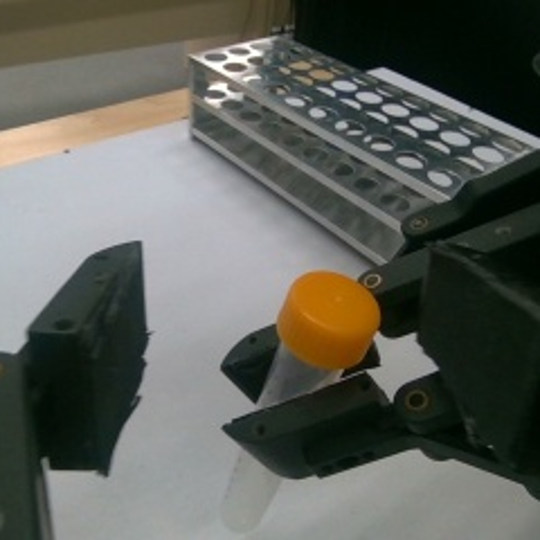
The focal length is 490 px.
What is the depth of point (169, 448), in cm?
22.3
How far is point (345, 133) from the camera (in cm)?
30.2
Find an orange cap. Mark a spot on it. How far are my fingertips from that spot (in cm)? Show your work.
Where the fingertips would meet: at (277, 278), depth ≈ 11.2 cm
Orange cap: at (327, 320), depth ≈ 10.4 cm
Forward = object depth - fingertip depth = 10.4 - 11.2 = -0.8 cm
Right of the fingertips ≈ 1.0 cm
Down from the fingertips ≈ 0.9 cm
Straight-line distance = √(forward² + right² + down²) = √((-0.8)² + 1.0² + 0.9²) = 1.6 cm
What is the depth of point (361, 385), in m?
0.109
